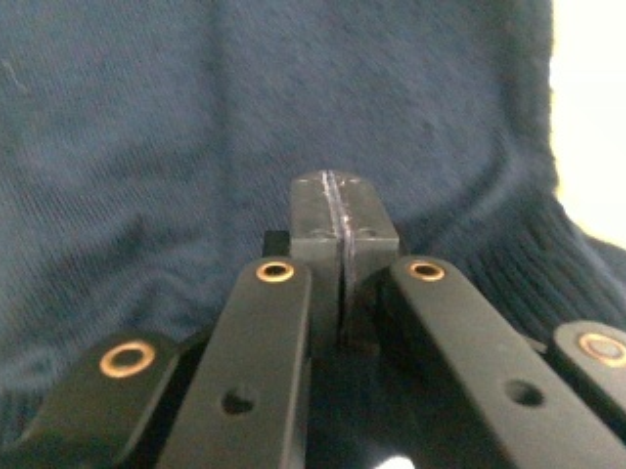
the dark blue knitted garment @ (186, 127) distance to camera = 139 millimeters
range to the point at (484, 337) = 63 millimeters
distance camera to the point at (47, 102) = 131 millimeters
